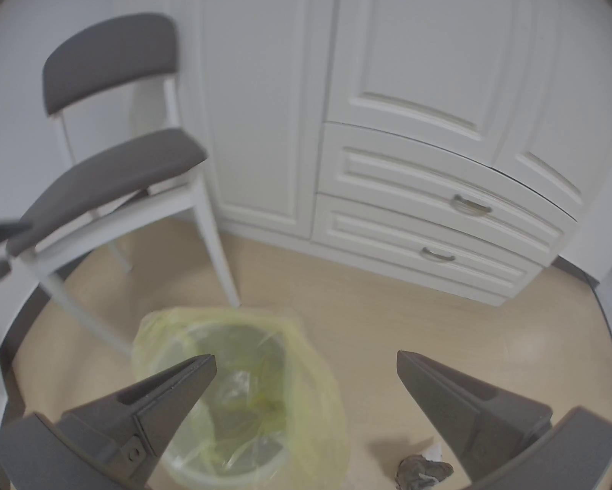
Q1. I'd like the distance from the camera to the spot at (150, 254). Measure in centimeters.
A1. 67.6 centimeters

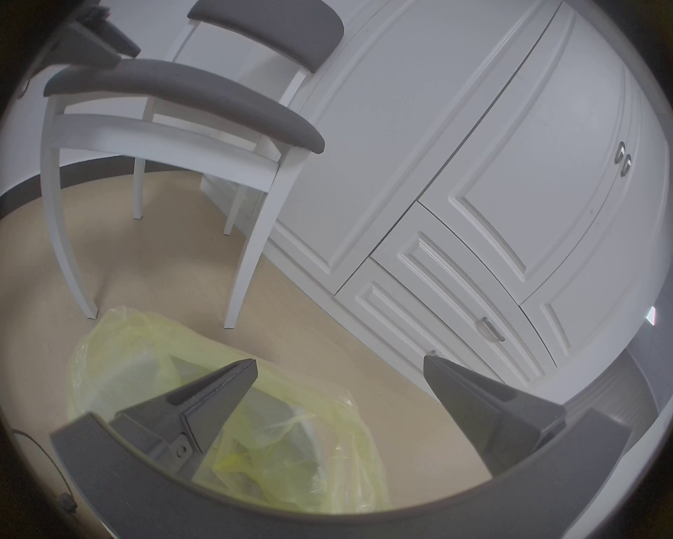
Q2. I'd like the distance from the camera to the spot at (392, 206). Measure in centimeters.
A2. 41.4 centimeters

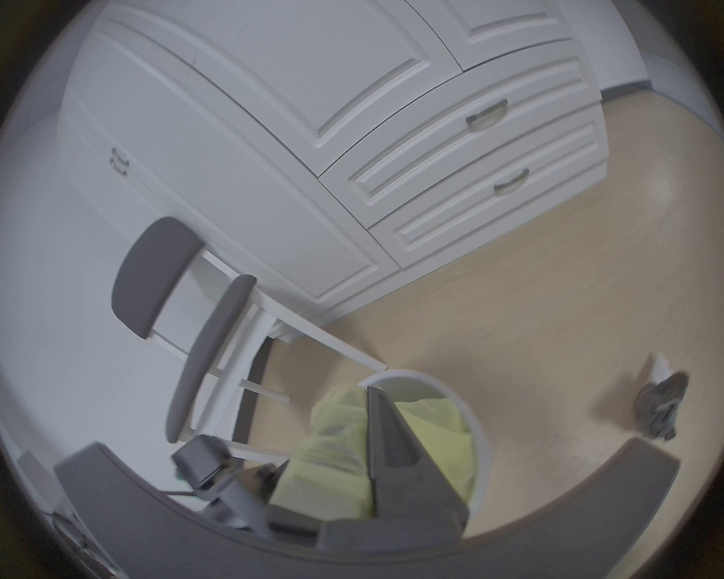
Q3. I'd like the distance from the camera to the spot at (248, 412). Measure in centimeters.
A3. 87.2 centimeters

